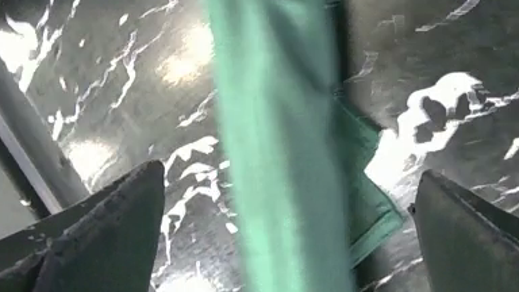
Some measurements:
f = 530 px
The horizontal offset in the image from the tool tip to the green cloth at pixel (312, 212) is 0.012 m right.
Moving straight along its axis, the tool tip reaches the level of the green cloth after 0.028 m.
